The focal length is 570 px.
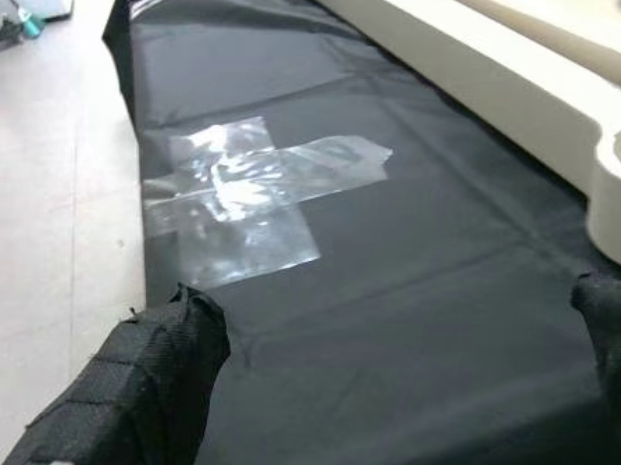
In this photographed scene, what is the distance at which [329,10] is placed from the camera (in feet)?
1.753

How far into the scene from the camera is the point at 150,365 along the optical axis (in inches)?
2.98

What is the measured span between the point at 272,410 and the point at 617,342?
0.118 m

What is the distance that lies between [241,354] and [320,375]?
31 millimetres

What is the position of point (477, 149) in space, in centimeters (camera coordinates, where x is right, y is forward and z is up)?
(8.9, 29.5, 4.4)

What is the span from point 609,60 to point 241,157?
204 mm

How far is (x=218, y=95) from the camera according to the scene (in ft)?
1.340

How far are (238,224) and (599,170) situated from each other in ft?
0.519

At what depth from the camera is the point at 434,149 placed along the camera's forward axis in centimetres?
30.1

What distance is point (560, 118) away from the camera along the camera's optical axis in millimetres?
251

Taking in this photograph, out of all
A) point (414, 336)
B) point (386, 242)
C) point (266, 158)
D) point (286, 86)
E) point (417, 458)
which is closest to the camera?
point (417, 458)

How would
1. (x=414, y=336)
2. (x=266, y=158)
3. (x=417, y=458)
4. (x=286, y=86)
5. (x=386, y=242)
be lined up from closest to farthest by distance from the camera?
(x=417, y=458) → (x=414, y=336) → (x=386, y=242) → (x=266, y=158) → (x=286, y=86)

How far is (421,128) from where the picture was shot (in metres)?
0.322

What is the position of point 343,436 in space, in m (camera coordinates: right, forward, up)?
(0.010, 0.165, -0.061)

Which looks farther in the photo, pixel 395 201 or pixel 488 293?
pixel 395 201

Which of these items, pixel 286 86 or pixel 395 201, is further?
pixel 286 86

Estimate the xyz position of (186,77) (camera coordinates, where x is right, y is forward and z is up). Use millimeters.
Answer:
(-94, 447, 119)

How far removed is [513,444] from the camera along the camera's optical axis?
0.506 feet

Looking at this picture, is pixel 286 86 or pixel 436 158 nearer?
pixel 436 158

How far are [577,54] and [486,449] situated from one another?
0.244 meters

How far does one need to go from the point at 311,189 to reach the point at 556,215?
4.62 inches

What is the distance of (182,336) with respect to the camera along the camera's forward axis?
8.5cm

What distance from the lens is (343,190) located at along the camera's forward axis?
0.279 m
